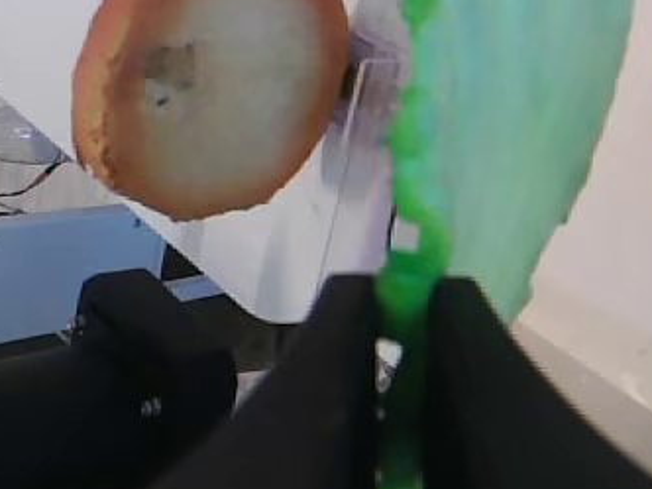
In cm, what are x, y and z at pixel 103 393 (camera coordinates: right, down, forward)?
(-9.5, 6.3, 43.2)

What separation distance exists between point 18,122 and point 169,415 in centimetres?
65.2

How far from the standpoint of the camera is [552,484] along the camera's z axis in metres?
0.07

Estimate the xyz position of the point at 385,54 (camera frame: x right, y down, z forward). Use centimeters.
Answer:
(2.0, -6.5, 32.2)

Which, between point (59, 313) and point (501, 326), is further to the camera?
point (59, 313)

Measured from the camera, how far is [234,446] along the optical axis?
82mm

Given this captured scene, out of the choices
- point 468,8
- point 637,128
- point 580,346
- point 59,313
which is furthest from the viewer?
point 59,313

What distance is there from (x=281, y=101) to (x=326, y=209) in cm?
5.8

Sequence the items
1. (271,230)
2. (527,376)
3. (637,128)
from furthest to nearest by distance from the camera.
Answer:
(271,230), (637,128), (527,376)

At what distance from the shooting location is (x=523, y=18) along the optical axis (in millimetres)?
133

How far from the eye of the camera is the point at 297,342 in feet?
0.33

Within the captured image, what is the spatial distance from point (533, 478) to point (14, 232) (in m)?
0.91

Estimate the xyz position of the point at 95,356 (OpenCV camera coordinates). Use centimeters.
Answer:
(-10.3, 4.9, 45.0)

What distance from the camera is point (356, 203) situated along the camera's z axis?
0.34 metres

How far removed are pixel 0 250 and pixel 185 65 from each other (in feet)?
2.27

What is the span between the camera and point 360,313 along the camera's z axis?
107 millimetres

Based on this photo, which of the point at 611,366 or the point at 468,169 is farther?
the point at 611,366

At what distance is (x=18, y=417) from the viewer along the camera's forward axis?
1.343ft

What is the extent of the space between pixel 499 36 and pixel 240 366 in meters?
0.34

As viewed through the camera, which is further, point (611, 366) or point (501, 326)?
point (611, 366)

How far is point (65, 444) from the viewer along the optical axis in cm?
41.6

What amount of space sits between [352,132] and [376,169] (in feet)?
0.06

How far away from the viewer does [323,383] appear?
9.2 cm
